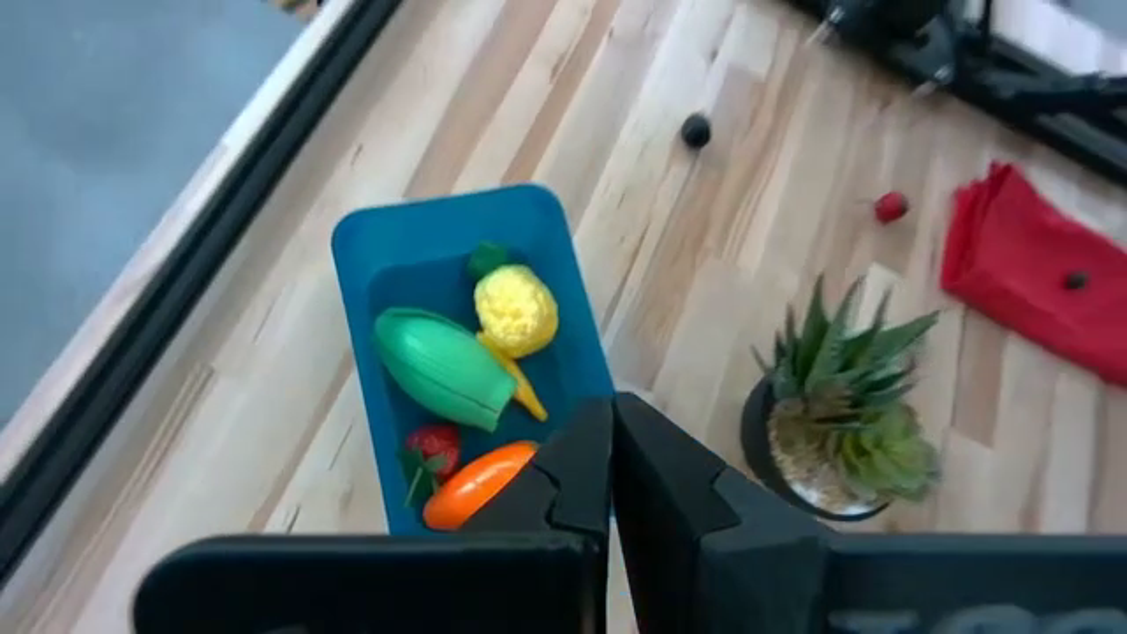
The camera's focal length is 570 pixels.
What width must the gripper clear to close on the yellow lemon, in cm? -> 4.6 cm
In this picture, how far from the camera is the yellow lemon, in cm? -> 32.3 cm
